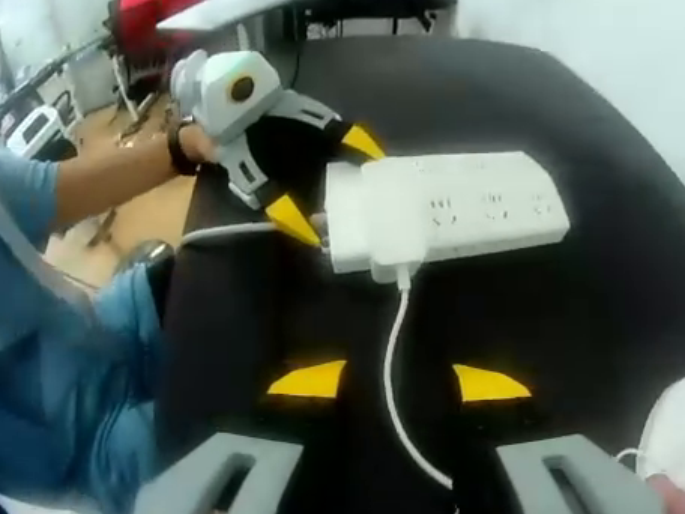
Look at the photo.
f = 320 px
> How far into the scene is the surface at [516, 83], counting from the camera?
16.0 inches.
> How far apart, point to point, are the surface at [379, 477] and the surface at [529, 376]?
4.6 inches.
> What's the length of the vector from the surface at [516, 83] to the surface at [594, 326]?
16.5 inches.
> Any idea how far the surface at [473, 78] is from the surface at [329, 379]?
19.4 inches.
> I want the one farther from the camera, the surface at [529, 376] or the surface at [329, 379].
The surface at [529, 376].
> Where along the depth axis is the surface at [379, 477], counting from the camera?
6.2 inches.
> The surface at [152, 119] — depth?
77.7 inches.
